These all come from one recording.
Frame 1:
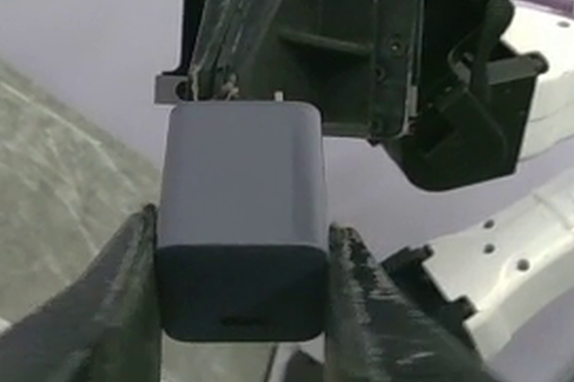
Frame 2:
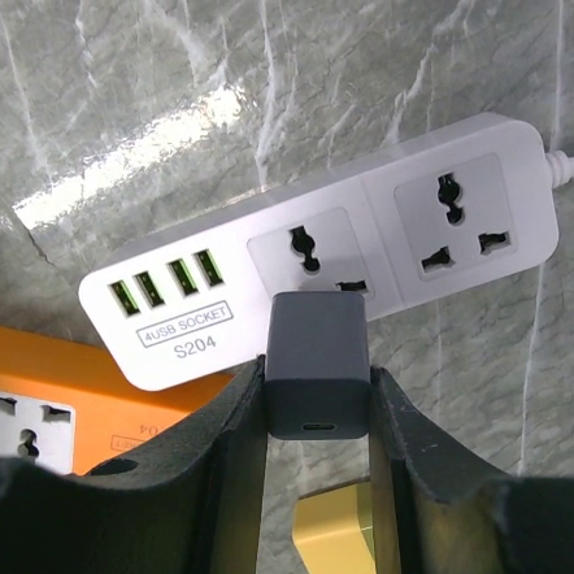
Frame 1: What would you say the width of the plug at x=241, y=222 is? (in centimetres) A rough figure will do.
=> About 3 centimeters
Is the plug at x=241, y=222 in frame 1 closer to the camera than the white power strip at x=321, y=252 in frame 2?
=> Yes
